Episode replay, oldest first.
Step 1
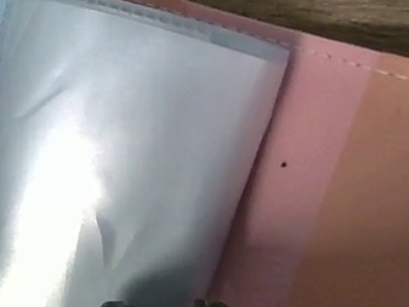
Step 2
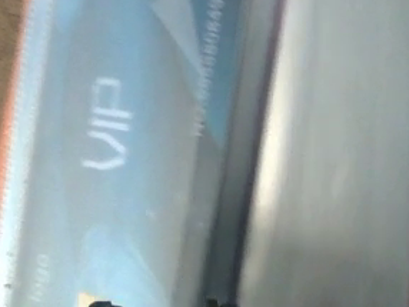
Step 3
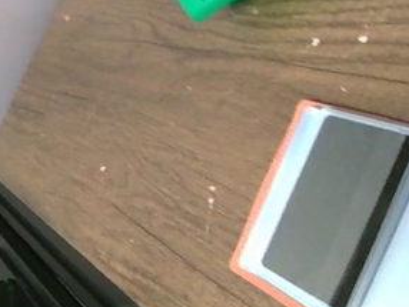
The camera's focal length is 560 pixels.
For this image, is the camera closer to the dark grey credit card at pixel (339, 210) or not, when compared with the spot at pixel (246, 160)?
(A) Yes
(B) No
A
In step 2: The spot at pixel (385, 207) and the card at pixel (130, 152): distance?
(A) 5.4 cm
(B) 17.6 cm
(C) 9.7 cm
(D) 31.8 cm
A
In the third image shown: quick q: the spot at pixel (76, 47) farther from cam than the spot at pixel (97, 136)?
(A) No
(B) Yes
B
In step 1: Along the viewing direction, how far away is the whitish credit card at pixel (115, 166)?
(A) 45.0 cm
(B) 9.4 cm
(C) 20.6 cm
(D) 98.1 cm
B
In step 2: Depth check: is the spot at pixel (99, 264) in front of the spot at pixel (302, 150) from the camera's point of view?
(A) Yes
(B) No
B
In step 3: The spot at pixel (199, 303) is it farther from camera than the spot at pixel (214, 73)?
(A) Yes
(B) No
B
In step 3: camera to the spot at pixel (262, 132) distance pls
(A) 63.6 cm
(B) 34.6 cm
B
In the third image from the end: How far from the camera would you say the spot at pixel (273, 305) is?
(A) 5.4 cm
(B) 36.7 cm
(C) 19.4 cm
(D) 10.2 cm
D
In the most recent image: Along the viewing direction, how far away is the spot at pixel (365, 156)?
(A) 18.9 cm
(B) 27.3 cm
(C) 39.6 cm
B
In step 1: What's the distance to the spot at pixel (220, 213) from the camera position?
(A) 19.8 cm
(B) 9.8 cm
B
